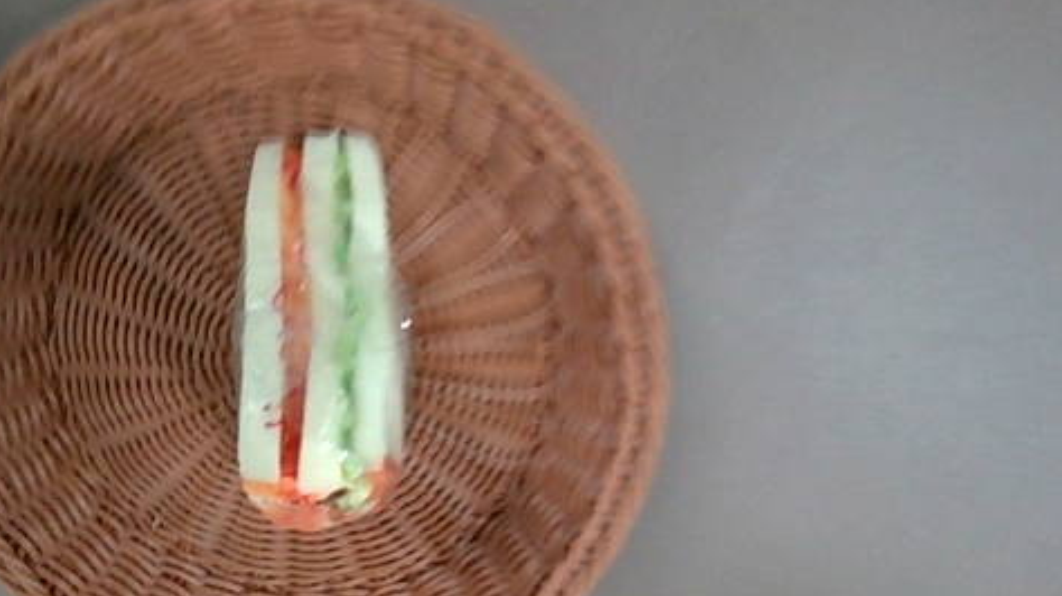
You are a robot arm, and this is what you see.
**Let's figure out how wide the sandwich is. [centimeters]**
5.6 centimetres

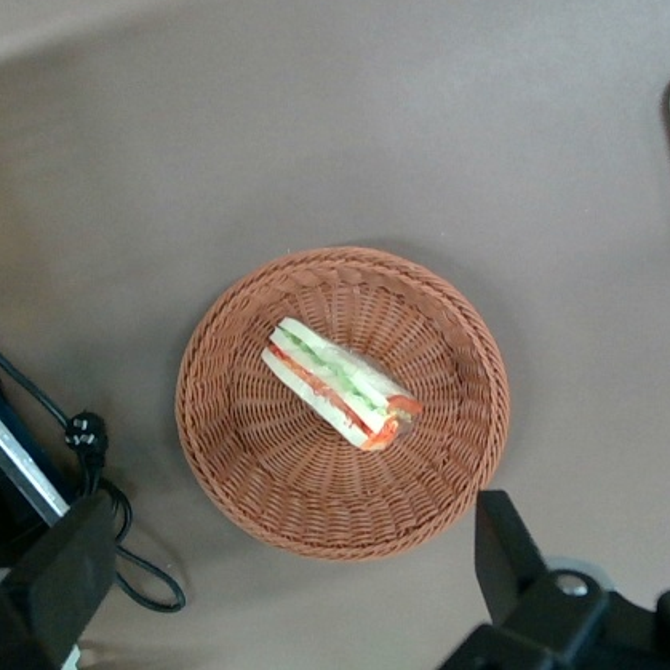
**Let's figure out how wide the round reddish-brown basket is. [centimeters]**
29.1 centimetres

